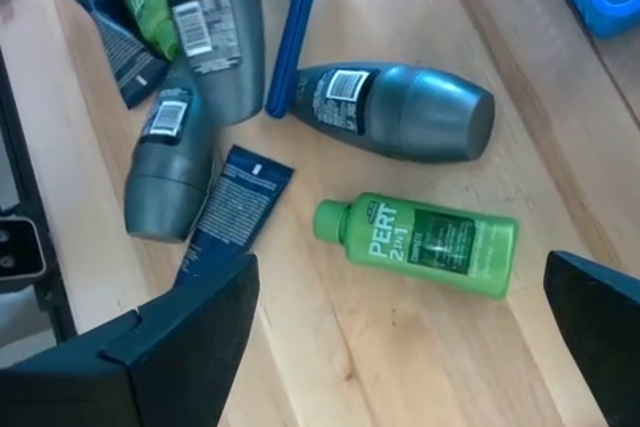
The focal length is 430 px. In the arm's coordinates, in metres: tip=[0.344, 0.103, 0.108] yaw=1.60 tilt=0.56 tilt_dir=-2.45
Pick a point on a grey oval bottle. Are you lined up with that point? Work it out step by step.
Grey oval bottle: at (387, 106)
Where the gripper would land: (469, 260)
Error right in the image ≈ -0.033 m
Error up in the image ≈ 0.068 m
Image right, in the arm's axes = (cos(yaw), sin(yaw)) = (cos(1.60), sin(1.60)) = (-0.029, 1.000)
Image up, in the arm's axes = (-sin(yaw), cos(yaw)) = (-1.000, -0.029)
Move = error right × image right + error up × image up = -0.033 × (-0.029, 1.000) + 0.068 × (-1.000, -0.029) = (-0.067, -0.035) m
Target = tip + move = (0.344, 0.103) + (-0.067, -0.035) = (0.277, 0.068) m
Distance to move = √((-0.067)² + (-0.035)²) = 0.076 m
Lined up (within 0.02 m)? 0.076 ≥ 0.02, so no
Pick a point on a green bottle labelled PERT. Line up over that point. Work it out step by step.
Green bottle labelled PERT: at (422, 243)
Where the gripper would land: (469, 260)
Error right in the image ≈ -0.021 m
Error up in the image ≈ 0.007 m
Image right, in the arm's axes = (cos(yaw), sin(yaw)) = (cos(1.60), sin(1.60)) = (-0.029, 1.000)
Image up, in the arm's axes = (-sin(yaw), cos(yaw)) = (-1.000, -0.029)
Move = error right × image right + error up × image up = -0.021 × (-0.029, 1.000) + 0.007 × (-1.000, -0.029) = (-0.006, -0.021) m
Target = tip + move = (0.344, 0.103) + (-0.006, -0.021) = (0.338, 0.082) m
Distance to move = √((-0.006)² + (-0.021)²) = 0.022 m
Lined up to begin with (within 0.02 m)? 0.022 ≥ 0.02, so no
